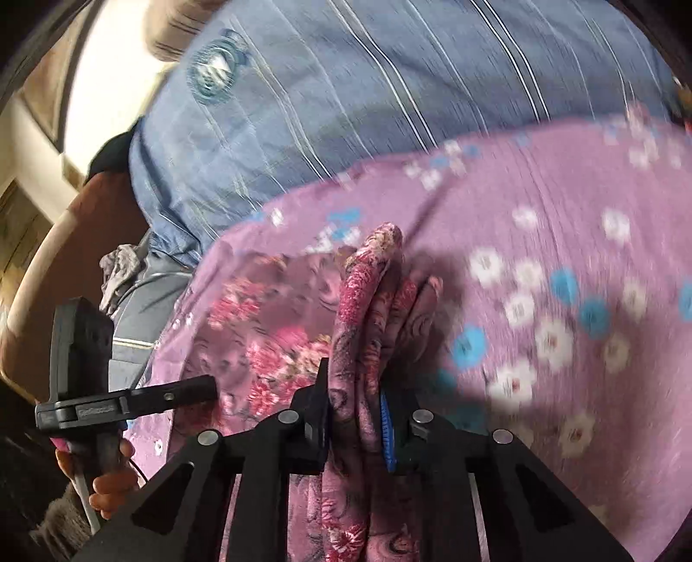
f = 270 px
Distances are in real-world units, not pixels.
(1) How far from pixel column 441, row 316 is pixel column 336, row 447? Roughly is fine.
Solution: That's roughly 0.09 m.
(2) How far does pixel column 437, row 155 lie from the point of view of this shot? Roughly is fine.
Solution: It's about 0.26 m away.
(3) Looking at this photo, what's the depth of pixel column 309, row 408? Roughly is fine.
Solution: Maybe 0.08 m.
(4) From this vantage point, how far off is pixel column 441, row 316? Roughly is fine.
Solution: The camera is 0.14 m from pixel column 441, row 316.
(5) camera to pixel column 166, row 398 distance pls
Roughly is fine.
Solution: 0.14 m or so.
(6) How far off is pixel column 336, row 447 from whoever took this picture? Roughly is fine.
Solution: Maybe 0.08 m.
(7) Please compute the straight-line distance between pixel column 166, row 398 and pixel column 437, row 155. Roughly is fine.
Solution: About 0.34 m.
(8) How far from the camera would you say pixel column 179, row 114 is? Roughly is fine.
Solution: Around 0.34 m.
